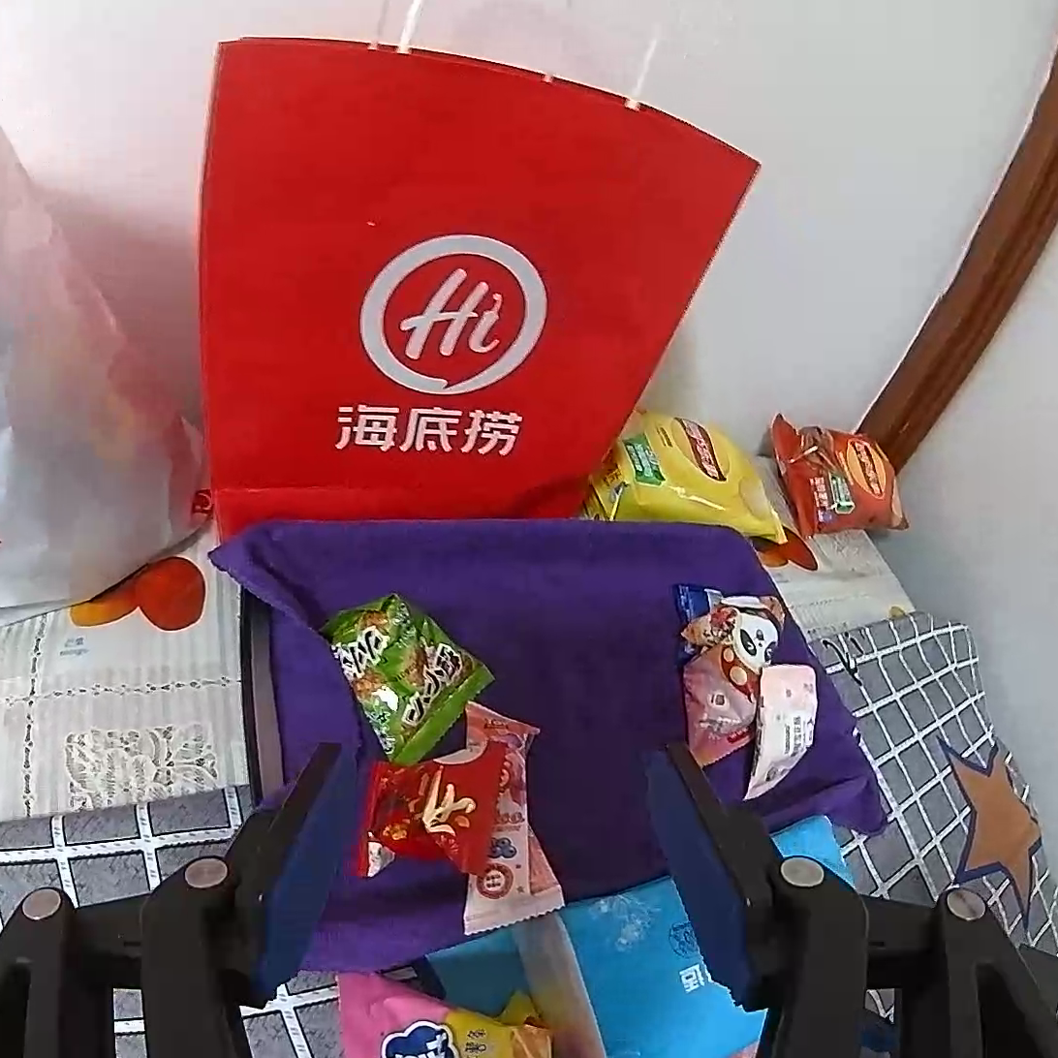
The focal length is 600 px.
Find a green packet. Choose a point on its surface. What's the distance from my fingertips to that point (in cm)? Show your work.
Where the fingertips would meet: pixel (501, 758), depth ≈ 13.1 cm
Green packet: pixel (414, 680), depth ≈ 26.3 cm
Ahead = object depth − fingertip depth = 26.3 − 13.1 = 13.2 cm
Right of the fingertips ≈ -3.9 cm
Down from the fingertips ≈ 0.0 cm
Total distance = √(ahead² + right² + down²) = √(13.2² + (-3.9)² + 0.0²) = 13.8 cm
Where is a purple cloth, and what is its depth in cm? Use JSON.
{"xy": [570, 614], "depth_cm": 35.6}
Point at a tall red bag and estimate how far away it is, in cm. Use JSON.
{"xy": [456, 260], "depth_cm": 22.0}
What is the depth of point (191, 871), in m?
0.070
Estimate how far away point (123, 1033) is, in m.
0.156
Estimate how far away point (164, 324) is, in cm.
29.7
